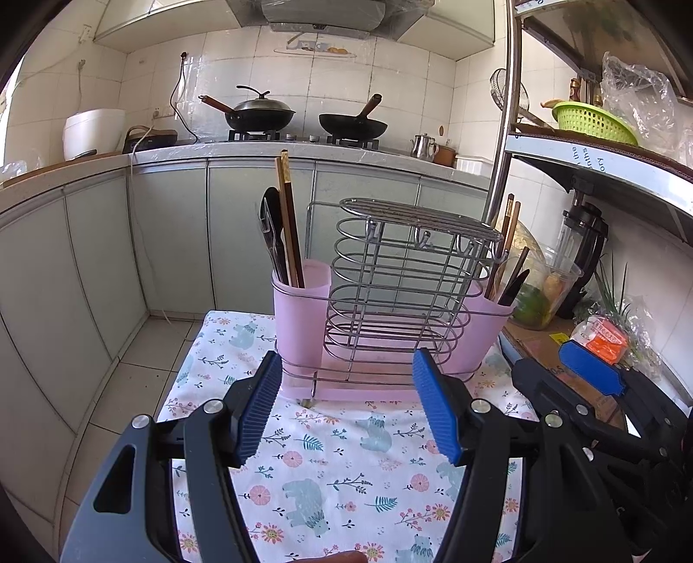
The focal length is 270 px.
From pixel (x=555, y=243) to the floral tablecloth near (x=346, y=455) it is 89 cm.
The camera's distance to pixel (x=545, y=278) comes out to 46 cm.
The straight-line distance between pixel (x=545, y=278) and pixel (x=405, y=233) is 62 cm.
